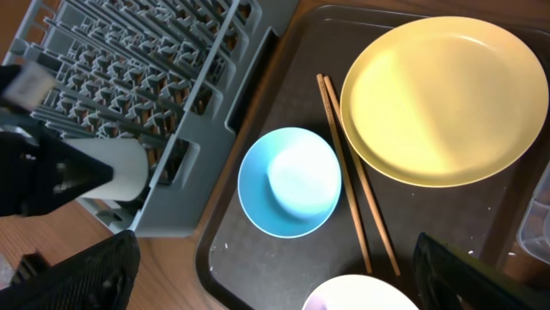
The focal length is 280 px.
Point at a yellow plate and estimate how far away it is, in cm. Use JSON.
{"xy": [445, 89], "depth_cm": 29.9}
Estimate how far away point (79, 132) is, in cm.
47.9
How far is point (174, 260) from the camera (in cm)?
40.1
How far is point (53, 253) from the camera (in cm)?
51.3
